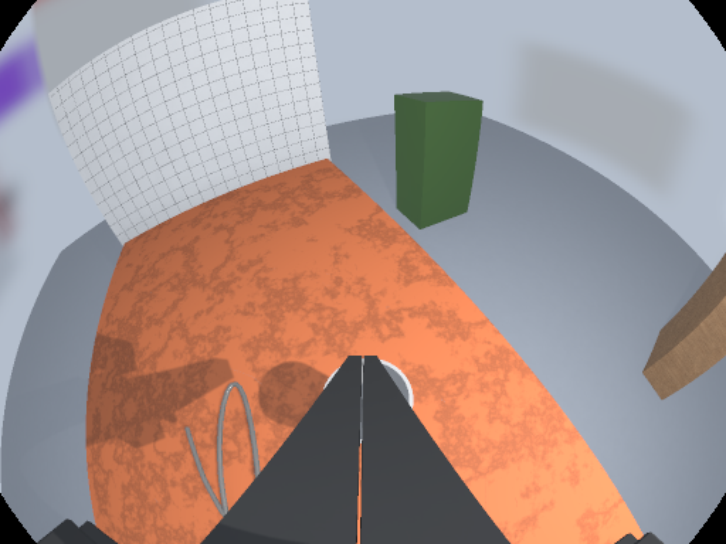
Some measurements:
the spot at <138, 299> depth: 0.407 meters.
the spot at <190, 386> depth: 0.289 meters.
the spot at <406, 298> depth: 0.369 meters.
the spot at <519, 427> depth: 0.227 meters.
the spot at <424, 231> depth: 1.918 meters.
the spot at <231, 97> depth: 0.498 meters.
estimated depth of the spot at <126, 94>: 0.343 meters.
